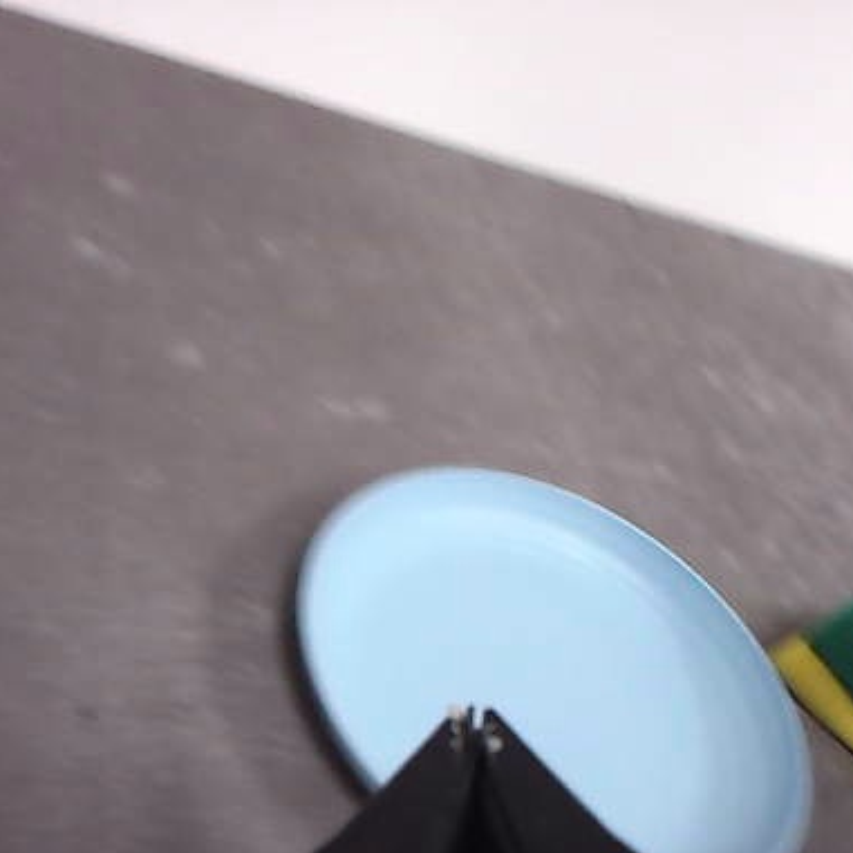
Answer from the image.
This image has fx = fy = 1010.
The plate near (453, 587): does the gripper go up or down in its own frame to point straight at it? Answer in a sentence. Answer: For pointing at the plate near (453, 587), the required vertical shift in the gripper's frame is down.
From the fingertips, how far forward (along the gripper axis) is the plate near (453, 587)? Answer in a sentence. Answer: The approach-axis offset between the TCP and the plate near (453, 587) is 258mm.
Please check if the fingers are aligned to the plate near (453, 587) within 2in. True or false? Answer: false
